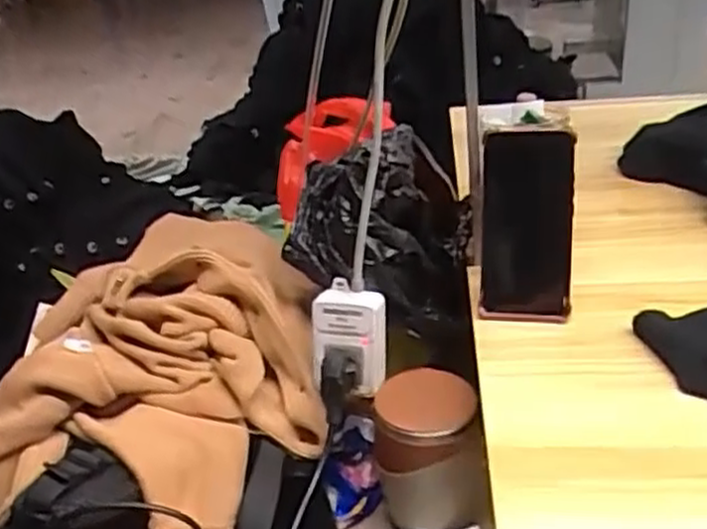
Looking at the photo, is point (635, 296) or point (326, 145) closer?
point (635, 296)

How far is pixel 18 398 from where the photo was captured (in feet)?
2.15

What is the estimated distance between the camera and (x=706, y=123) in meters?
0.89

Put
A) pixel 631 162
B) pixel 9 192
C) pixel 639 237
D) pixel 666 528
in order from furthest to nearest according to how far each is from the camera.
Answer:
pixel 9 192
pixel 631 162
pixel 639 237
pixel 666 528

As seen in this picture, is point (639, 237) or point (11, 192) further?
point (11, 192)

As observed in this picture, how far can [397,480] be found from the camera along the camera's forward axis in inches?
25.78

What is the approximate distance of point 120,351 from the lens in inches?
26.57

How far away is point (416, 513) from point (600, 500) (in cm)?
20.7

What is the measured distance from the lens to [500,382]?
2.000 feet

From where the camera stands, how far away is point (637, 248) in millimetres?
792

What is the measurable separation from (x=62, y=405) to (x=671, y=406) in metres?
0.49

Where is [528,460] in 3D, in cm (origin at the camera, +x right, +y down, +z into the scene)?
(12.0, 13.4, 53.1)

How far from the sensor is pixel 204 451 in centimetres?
62.7

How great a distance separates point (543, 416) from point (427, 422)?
10.1 cm

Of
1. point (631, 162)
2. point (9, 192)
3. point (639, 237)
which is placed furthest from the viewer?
point (9, 192)

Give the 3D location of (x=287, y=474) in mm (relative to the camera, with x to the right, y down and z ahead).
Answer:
(-65, 207, 756)

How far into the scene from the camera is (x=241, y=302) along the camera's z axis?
0.70 meters

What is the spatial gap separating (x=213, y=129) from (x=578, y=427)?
228.3cm

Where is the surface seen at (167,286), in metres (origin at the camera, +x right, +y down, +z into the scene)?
(-0.180, 0.021, 0.741)

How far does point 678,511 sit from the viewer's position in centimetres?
48.4

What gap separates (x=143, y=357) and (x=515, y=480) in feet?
1.10

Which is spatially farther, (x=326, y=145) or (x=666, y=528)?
(x=326, y=145)

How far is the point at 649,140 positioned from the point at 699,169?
68 mm
